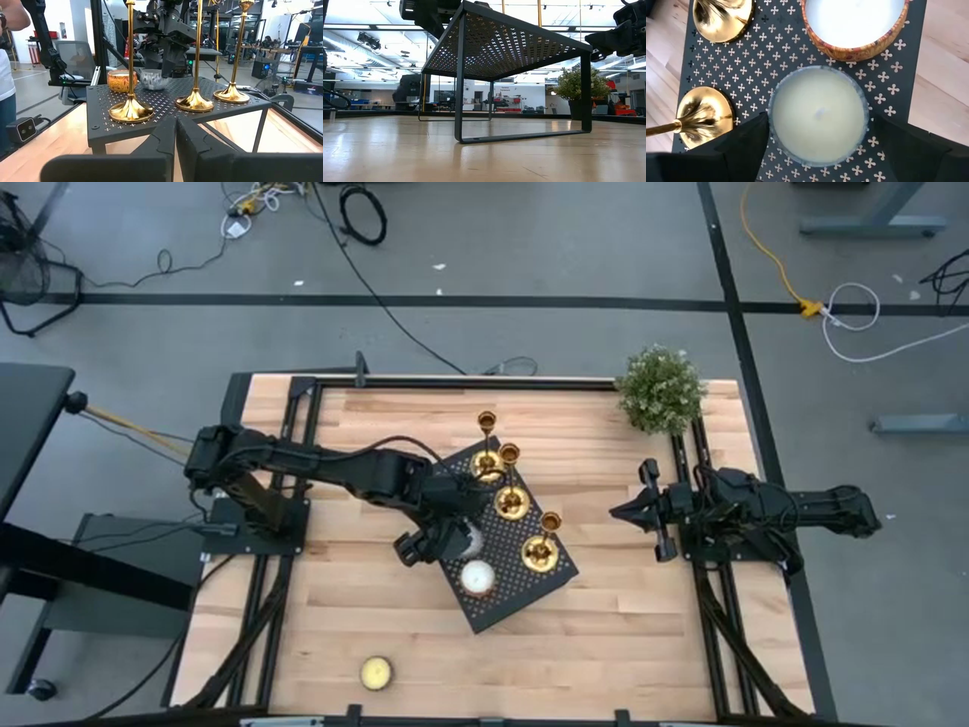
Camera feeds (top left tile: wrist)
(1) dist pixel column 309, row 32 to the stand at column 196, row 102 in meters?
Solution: 4.57
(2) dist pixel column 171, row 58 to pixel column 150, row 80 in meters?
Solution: 0.07
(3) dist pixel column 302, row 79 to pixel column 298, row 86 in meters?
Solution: 0.31
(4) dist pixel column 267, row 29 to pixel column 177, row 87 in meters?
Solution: 5.57
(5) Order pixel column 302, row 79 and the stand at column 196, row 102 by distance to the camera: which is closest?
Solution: stand at column 196, row 102
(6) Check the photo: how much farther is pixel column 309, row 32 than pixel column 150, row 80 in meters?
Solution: 3.05
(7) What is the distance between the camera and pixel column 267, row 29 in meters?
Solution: 4.68
